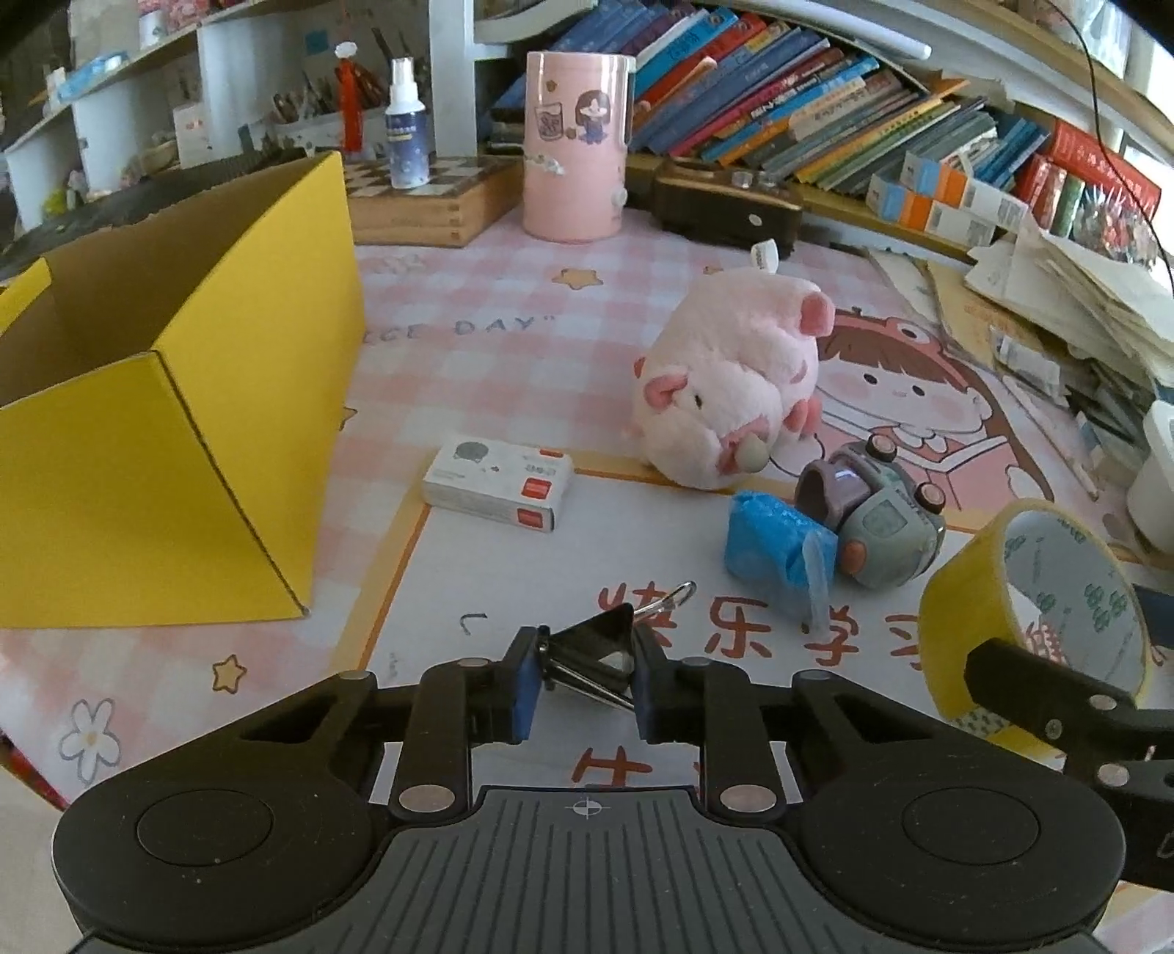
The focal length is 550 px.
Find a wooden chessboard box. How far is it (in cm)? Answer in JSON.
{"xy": [434, 199], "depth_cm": 36.8}
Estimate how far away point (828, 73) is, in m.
0.387
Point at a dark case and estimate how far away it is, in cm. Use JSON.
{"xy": [723, 206], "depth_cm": 39.8}
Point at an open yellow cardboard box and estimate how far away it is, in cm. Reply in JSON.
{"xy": [184, 441], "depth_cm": 11.2}
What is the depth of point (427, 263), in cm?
37.5
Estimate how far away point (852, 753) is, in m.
0.065
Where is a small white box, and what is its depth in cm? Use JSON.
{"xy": [500, 489], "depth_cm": 20.7}
